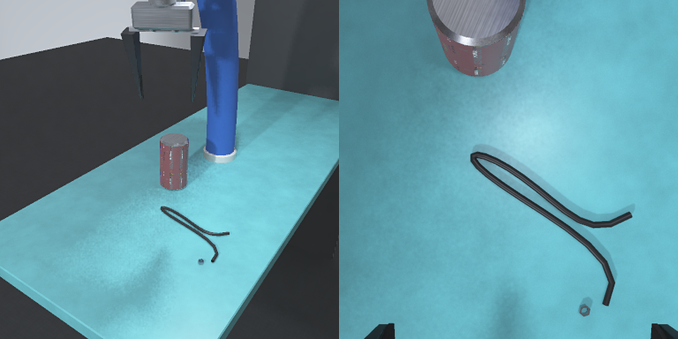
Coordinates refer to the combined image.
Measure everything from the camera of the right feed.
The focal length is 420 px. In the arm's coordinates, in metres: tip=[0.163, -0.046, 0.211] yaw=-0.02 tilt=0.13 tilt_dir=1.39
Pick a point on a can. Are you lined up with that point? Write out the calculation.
Can: at (476, 33)
Where the gripper would land: (495, 212)
Offset right in the image ~ -0.016 m
Offset up in the image ~ 0.136 m
Image right, in the arm's axes = (cos(yaw), sin(yaw)) = (cos(-0.02), sin(-0.02)) = (1.000, -0.020)
Image up, in the arm's axes = (-sin(yaw), cos(yaw)) = (0.020, 1.000)
Move = offset right * image right + offset up * image up = -0.016 * (1.000, -0.020) + 0.136 * (0.020, 1.000) = (-0.013, 0.136) m
Target = tip + move = (0.163, -0.046) + (-0.013, 0.136) = (0.150, 0.090) m
Length of the move = sqrt((-0.013)**2 + 0.136**2) = 0.137 m
Lined up (within 0.02 m)? 0.137 >= 0.02, so no
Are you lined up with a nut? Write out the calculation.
Nut: at (586, 312)
Where the gripper would land: (495, 212)
Offset right in the image ~ 0.087 m
Offset up in the image ~ -0.096 m
Image right, in the arm's axes = (cos(yaw), sin(yaw)) = (cos(-0.02), sin(-0.02)) = (1.000, -0.020)
Image up, in the arm's axes = (-sin(yaw), cos(yaw)) = (0.020, 1.000)
Move = offset right * image right + offset up * image up = 0.087 * (1.000, -0.020) + (-0.096) * (0.020, 1.000) = (0.085, -0.098) m
Target = tip + move = (0.163, -0.046) + (0.085, -0.098) = (0.248, -0.144) m
Length of the move = sqrt(0.085**2 + (-0.098)**2) = 0.130 m
Lined up (within 0.02 m)? 0.130 >= 0.02, so no
